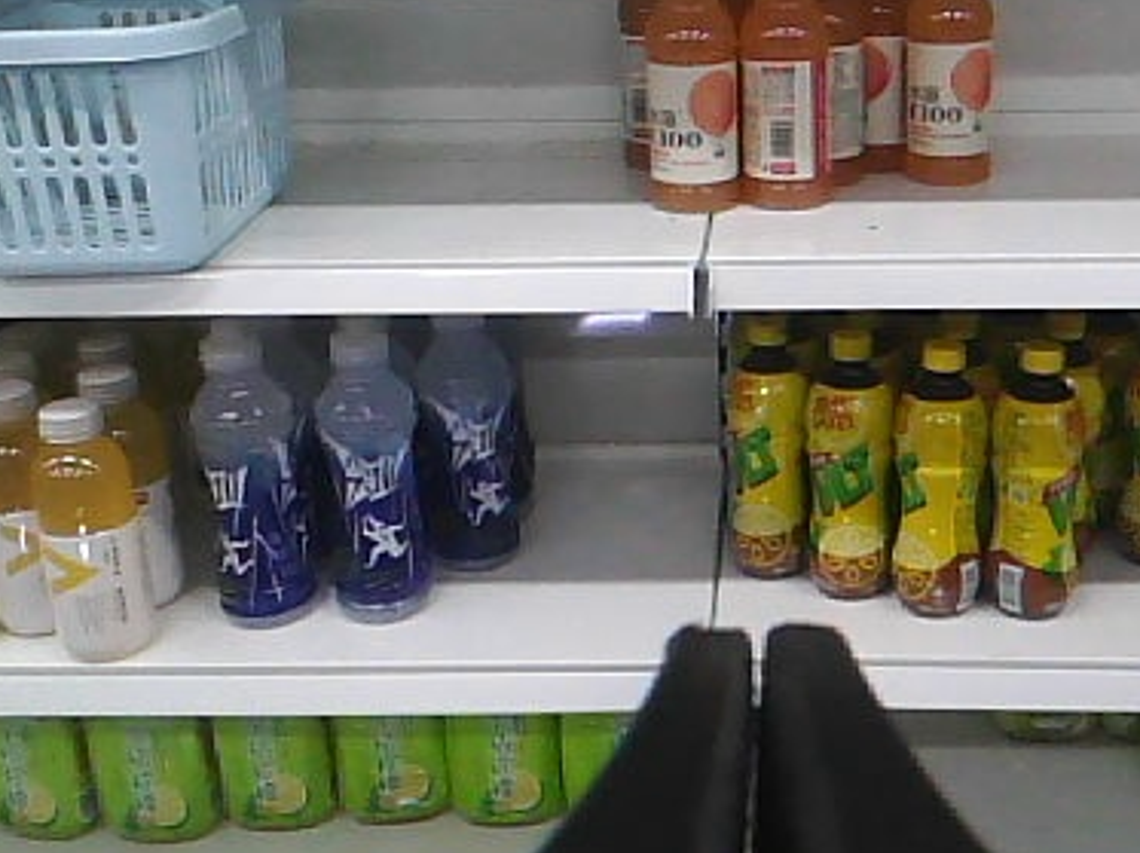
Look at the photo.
> Which half of the frame is the worse place to drop a tool that must not touch the basket seen at x=99, y=99, left or right?
left
> If the image were cropped to keep only x >= width / 2, would the basket seen at x=99, y=99 be cut out?
yes
